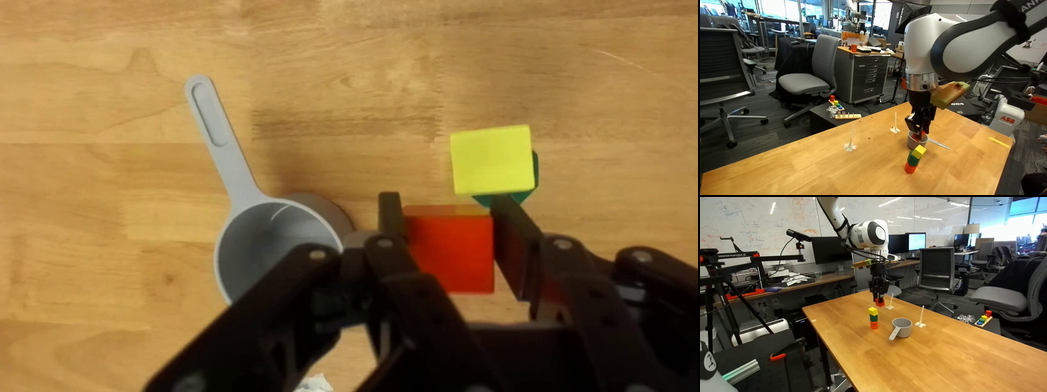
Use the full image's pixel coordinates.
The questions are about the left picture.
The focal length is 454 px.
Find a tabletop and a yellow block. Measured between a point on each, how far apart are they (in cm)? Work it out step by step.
Tabletop: pixel (349, 70), depth ≈ 31.2 cm
Yellow block: pixel (490, 160), depth ≈ 19.8 cm
Difference across the image ≈ 9.3 cm
Depth difference = 31.2 − 19.8 = 11.4 cm
Distance = √(difference across the image² + depth difference²) = √(9.3² + 11.4²) = 14.7 cm
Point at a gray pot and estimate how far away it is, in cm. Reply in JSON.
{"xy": [267, 231], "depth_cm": 32.1}
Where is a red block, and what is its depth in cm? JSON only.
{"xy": [454, 260], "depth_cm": 15.8}
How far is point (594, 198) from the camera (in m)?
0.295
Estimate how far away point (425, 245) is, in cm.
16.0
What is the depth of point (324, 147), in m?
0.322
